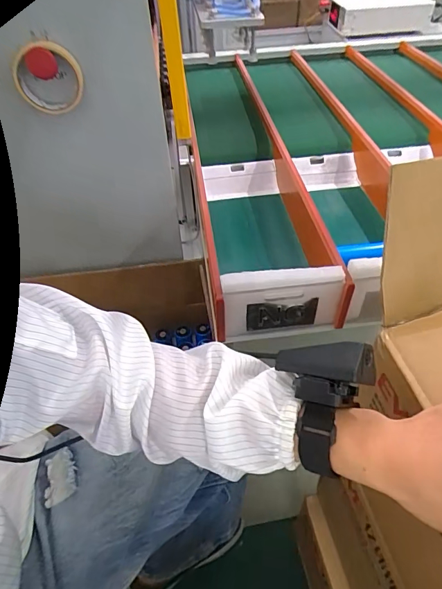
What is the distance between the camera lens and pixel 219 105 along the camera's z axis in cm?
110.7

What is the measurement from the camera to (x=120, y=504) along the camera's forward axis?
51.7 centimetres

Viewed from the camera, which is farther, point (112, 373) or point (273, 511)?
point (273, 511)

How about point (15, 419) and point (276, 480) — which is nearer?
point (15, 419)

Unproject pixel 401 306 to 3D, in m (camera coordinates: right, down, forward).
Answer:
(0.163, 0.011, 0.358)

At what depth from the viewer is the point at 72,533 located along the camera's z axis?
0.481m

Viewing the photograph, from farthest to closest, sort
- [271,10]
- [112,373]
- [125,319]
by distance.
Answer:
[271,10] → [125,319] → [112,373]

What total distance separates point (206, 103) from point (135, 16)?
20.15 inches

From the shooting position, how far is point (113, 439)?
33.9 cm

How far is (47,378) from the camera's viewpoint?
0.946 feet

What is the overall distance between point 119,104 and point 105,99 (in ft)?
0.084

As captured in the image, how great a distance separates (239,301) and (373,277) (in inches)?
7.17

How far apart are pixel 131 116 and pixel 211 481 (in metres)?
0.648

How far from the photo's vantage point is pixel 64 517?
0.488 metres

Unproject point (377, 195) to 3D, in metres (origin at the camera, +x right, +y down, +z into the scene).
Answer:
(0.335, -0.212, 0.853)

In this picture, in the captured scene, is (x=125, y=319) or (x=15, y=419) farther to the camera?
(x=125, y=319)

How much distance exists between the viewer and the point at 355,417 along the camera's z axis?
289 millimetres

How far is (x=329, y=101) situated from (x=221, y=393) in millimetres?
962

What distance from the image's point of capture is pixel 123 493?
52.5 cm

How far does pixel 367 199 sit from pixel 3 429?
802 mm

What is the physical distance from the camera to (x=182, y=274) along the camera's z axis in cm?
91.6

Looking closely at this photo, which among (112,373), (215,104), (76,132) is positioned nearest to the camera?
(112,373)

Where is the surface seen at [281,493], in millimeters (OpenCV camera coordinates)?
(153, 502, 1006)
